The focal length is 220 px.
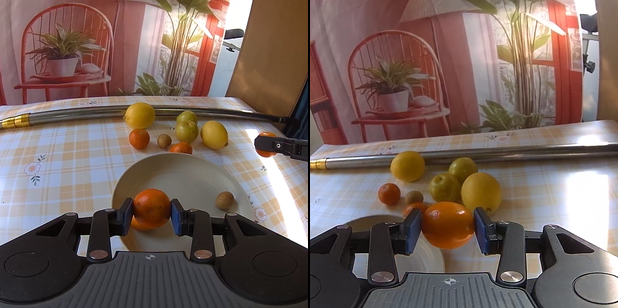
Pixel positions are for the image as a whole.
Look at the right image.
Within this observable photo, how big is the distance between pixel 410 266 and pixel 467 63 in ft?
2.17

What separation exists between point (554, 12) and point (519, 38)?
15.7 cm

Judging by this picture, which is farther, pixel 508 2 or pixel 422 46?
pixel 422 46

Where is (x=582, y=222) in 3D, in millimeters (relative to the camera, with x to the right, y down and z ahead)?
(161, 90, 254)

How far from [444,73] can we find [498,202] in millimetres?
596

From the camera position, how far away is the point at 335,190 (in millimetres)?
401

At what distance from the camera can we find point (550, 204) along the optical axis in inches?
11.60

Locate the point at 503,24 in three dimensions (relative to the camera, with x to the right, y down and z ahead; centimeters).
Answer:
(13.4, -41.8, 61.5)

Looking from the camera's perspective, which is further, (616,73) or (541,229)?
(616,73)

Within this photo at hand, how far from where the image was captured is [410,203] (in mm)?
324

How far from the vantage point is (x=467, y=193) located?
0.28 m

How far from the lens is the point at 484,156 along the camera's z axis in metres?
0.40

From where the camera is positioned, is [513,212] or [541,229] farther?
[513,212]

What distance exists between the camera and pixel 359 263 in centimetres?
21.6

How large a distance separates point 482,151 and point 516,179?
8.3 centimetres

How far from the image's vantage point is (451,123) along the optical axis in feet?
2.80

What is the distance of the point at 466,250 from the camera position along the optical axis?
0.25 m

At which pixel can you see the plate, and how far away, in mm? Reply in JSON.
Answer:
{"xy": [361, 222], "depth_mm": 278}
